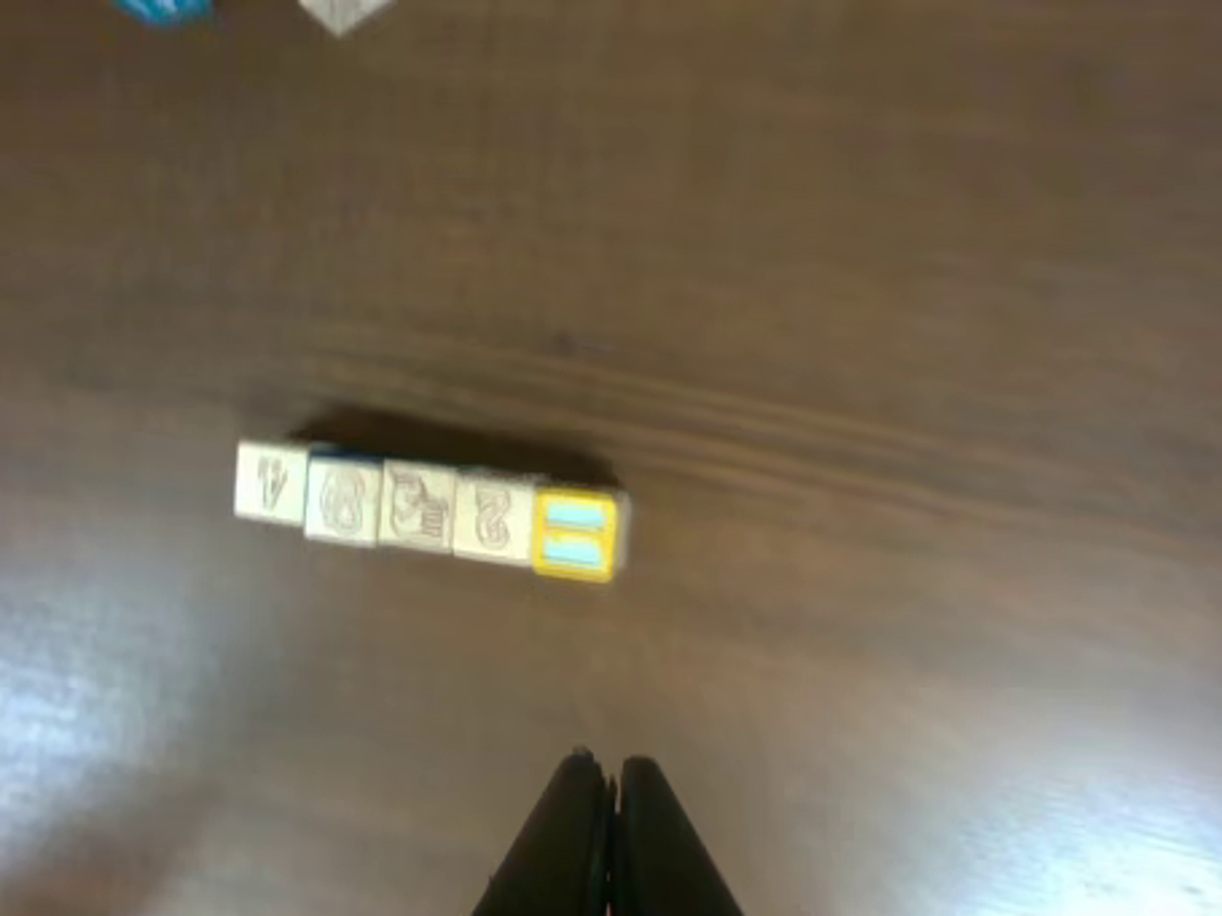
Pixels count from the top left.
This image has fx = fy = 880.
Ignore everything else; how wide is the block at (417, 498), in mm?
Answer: Looks like 28mm.
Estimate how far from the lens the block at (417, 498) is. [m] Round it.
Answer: Close to 0.33m.
